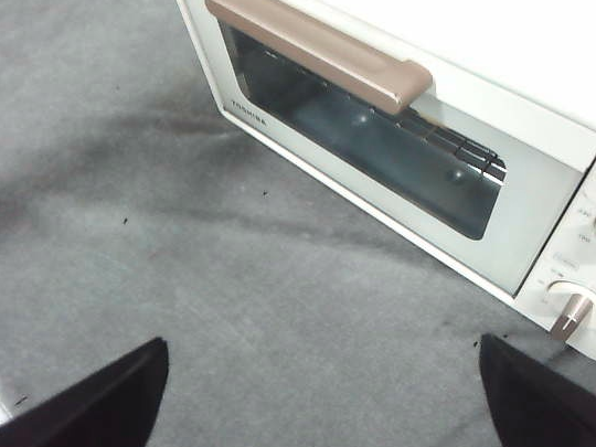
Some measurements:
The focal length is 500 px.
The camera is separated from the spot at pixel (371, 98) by twenty-four centimetres.
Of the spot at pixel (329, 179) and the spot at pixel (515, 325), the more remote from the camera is the spot at pixel (329, 179).
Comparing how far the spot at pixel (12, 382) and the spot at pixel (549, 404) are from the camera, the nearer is the spot at pixel (549, 404).
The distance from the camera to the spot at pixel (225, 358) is thirty-seven centimetres.
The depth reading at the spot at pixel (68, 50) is fifty-nine centimetres.
